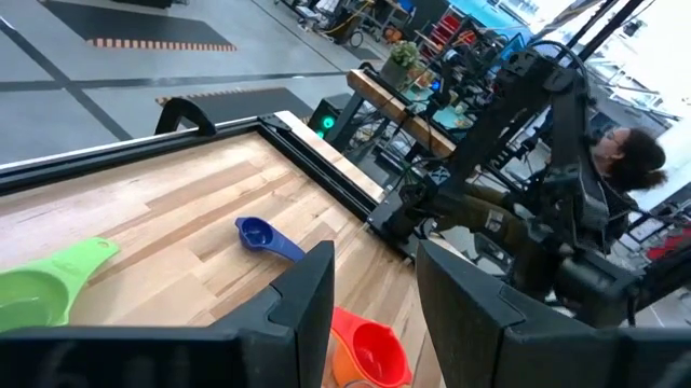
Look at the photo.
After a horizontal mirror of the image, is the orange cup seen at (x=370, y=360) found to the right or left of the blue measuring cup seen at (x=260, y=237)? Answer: left
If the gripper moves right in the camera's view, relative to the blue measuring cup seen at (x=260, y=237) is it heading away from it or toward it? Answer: away from it
